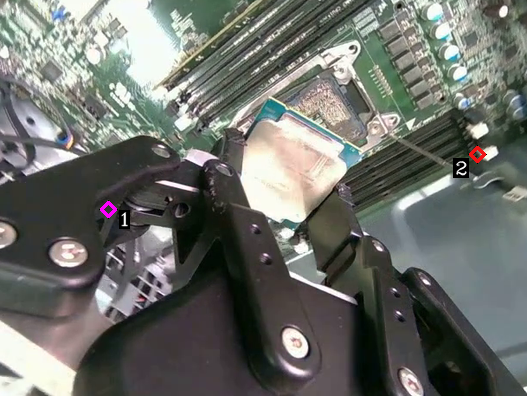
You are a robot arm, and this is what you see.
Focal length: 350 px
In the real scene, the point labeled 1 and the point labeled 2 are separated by 235mm, point to point.
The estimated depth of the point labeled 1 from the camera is 82mm.
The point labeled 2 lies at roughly 229mm from the camera.
